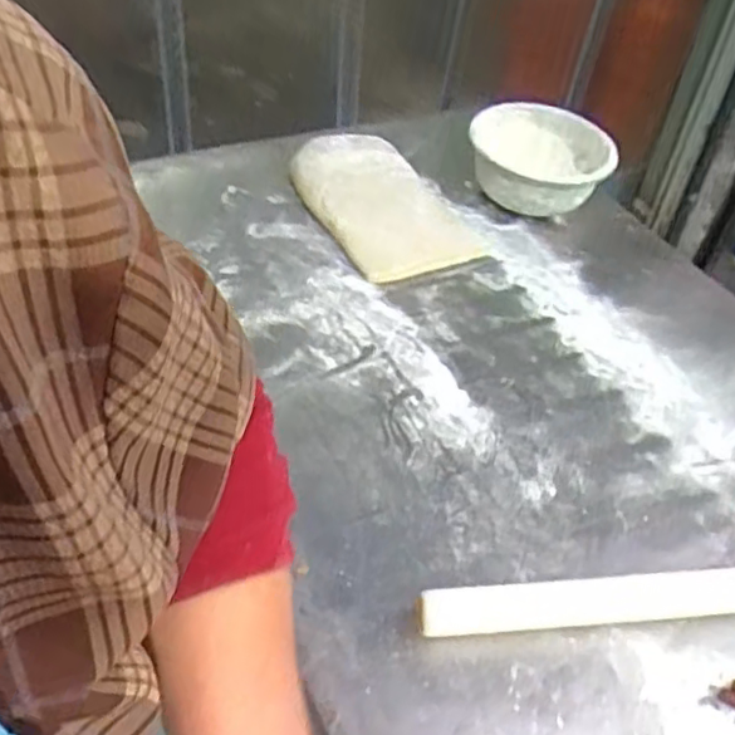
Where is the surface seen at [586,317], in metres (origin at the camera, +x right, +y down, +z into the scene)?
(0.220, -0.049, 0.781)

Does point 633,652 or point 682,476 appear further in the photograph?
point 682,476

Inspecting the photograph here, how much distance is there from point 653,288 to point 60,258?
0.747m

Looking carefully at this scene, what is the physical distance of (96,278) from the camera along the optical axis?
19.5 centimetres

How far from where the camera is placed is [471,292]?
31.52 inches

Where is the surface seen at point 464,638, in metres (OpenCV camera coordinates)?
(0.065, 0.183, 0.501)

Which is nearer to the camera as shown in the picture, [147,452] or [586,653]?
[147,452]

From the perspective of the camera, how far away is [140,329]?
0.697ft

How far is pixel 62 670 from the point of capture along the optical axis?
0.247 m

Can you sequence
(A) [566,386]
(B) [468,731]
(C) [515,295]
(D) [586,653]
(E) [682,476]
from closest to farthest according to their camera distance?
(B) [468,731] < (D) [586,653] < (E) [682,476] < (A) [566,386] < (C) [515,295]

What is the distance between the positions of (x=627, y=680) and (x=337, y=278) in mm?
462

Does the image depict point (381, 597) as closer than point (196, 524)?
No

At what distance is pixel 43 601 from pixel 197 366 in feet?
0.290

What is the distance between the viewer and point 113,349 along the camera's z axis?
0.212 m

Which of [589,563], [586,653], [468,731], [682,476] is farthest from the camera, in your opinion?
[682,476]

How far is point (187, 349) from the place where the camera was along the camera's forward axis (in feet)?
0.820

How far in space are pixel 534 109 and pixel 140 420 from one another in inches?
32.59

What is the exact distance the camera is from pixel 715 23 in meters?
2.266

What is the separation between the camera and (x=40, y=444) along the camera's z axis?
0.185 metres

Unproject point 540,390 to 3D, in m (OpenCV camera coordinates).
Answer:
(0.157, 0.022, 0.696)

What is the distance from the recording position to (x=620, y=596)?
0.525m

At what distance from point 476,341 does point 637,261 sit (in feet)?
0.800

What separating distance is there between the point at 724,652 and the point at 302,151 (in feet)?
2.175
